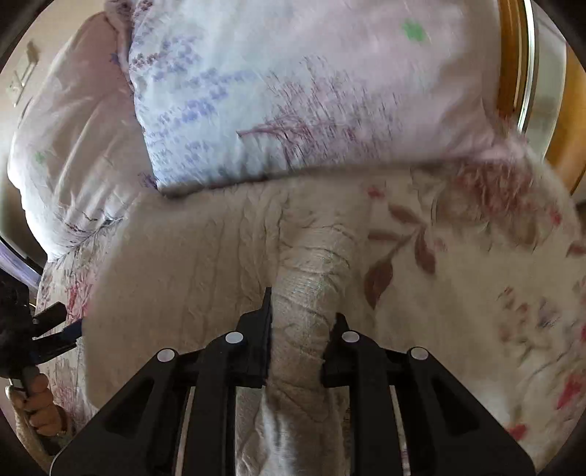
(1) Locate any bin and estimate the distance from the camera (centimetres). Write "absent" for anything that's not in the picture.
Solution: absent
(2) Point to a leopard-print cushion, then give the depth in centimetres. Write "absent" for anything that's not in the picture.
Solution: absent
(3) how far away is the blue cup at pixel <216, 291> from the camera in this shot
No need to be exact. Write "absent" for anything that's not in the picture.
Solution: absent
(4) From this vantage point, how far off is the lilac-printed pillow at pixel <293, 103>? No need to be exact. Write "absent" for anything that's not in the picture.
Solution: 15 cm or so.
